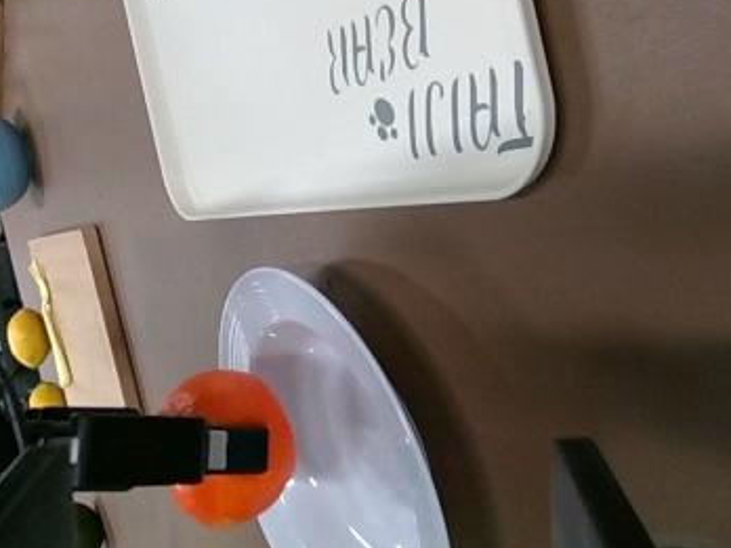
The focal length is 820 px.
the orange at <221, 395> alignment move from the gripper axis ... 6.0 cm to the left / 8.7 cm down
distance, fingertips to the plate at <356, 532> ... 31.6 cm
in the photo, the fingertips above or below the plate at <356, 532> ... above
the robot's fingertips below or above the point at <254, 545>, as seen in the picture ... above
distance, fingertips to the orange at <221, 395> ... 25.5 cm
